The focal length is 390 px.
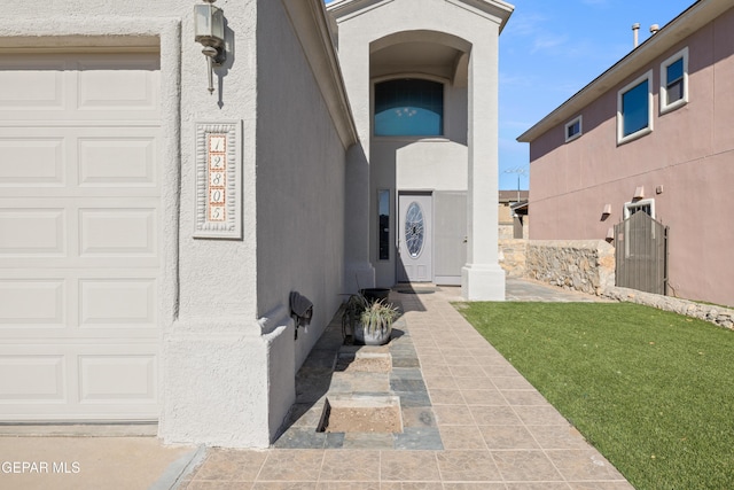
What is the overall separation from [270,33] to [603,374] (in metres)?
4.57

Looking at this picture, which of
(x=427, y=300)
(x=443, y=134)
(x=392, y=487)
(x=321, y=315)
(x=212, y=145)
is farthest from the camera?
(x=443, y=134)

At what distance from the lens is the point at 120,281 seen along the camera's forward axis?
9.46 ft

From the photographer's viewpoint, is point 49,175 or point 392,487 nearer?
point 392,487

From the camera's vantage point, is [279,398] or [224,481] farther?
[279,398]

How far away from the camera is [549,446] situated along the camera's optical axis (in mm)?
2660

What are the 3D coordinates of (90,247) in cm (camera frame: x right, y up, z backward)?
(-206, -2, -288)

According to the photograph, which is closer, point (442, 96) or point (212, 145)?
point (212, 145)

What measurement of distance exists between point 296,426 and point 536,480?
1.63 meters

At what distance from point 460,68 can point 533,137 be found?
770 cm

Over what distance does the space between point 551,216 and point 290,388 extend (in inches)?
561

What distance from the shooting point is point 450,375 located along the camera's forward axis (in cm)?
401

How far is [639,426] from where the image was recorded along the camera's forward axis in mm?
2969

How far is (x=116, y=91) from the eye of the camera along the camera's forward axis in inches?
114

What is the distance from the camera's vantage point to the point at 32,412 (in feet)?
9.45

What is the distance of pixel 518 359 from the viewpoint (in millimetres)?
4574

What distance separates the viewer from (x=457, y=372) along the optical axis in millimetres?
4121

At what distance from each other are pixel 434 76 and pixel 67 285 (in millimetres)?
10591

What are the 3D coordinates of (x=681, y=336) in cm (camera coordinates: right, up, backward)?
(465, -136, -571)

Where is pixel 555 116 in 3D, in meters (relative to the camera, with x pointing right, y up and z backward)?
(6.83, 4.65, -14.01)

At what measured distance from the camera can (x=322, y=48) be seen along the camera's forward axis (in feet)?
14.9

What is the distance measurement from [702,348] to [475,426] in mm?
4245

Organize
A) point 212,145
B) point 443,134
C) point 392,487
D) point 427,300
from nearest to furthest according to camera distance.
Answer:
1. point 392,487
2. point 212,145
3. point 427,300
4. point 443,134
